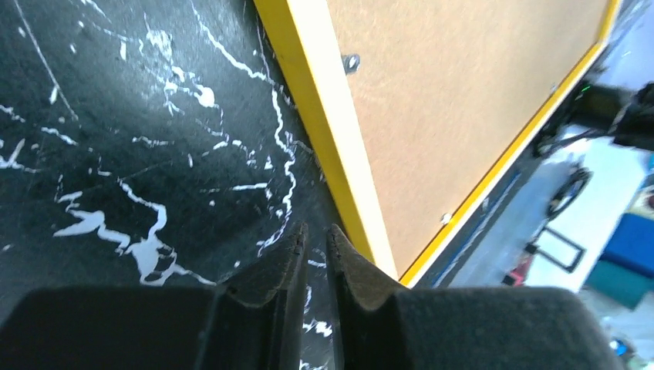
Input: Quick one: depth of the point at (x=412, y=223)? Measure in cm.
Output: It's roughly 25.6 centimetres from the lens.
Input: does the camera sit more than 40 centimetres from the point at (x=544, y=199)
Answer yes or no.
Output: yes
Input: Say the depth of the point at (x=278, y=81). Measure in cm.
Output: That's 13.3 centimetres.
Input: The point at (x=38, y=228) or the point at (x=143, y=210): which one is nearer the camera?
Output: That would be the point at (x=38, y=228).
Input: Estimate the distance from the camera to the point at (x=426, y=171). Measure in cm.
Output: The point at (x=426, y=171) sits about 23.7 centimetres away.
